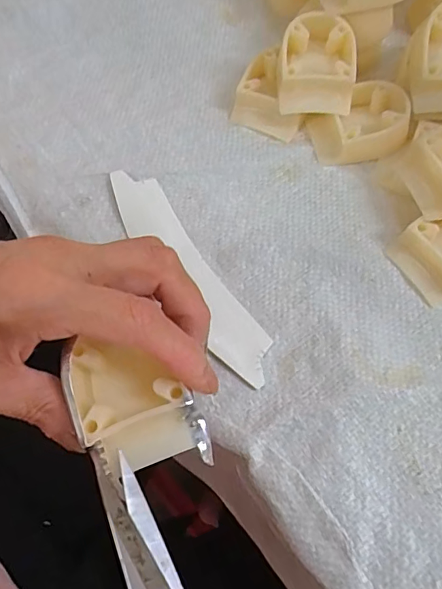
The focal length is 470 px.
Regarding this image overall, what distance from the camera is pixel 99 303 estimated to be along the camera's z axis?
0.162 meters

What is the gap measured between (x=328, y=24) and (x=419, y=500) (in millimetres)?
280

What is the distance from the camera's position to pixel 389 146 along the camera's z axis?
303mm

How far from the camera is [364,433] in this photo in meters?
0.241

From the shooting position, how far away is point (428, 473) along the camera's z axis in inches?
9.20

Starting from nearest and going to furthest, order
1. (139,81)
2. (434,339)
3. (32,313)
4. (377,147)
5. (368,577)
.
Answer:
1. (32,313)
2. (368,577)
3. (434,339)
4. (377,147)
5. (139,81)

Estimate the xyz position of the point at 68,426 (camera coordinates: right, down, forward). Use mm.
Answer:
(-61, 53, 189)

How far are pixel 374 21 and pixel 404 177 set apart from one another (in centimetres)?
11.1

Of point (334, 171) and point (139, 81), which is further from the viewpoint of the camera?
point (139, 81)

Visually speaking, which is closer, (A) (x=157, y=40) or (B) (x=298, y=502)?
(B) (x=298, y=502)

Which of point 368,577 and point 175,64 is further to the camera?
point 175,64

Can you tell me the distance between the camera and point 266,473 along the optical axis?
236 millimetres

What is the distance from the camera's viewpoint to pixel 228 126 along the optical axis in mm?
319

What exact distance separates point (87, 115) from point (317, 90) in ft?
0.505

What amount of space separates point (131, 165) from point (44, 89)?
96 millimetres

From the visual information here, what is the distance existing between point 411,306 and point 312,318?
0.058 metres

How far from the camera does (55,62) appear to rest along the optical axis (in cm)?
34.6

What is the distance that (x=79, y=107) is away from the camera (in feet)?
1.069

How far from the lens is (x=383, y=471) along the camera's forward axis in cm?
23.5

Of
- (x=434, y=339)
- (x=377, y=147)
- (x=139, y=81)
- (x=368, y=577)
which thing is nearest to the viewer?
(x=368, y=577)

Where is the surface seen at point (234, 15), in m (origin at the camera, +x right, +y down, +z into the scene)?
(0.011, -0.215, 0.364)

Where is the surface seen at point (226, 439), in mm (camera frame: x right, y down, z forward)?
(3, 75, 244)

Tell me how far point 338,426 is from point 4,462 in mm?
247
